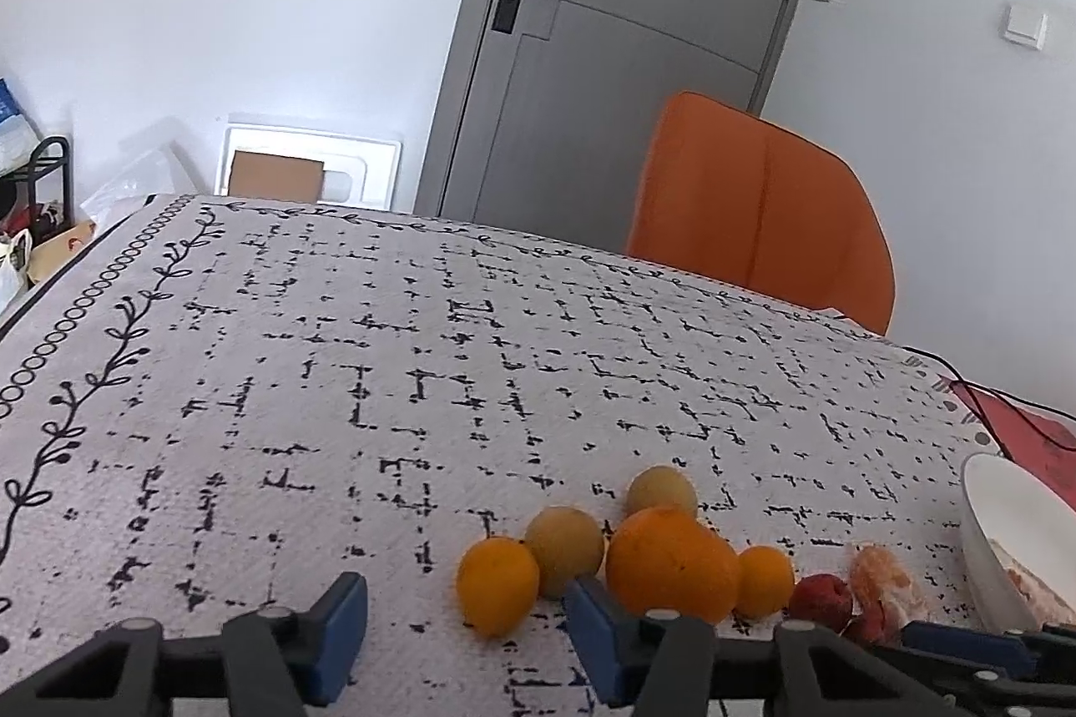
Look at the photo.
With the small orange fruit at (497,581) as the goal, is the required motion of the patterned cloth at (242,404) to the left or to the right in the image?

right

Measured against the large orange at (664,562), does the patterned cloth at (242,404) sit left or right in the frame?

left

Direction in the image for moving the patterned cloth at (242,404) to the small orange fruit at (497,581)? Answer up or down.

down

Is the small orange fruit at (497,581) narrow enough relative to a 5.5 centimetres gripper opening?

Yep

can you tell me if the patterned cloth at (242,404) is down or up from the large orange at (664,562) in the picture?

up

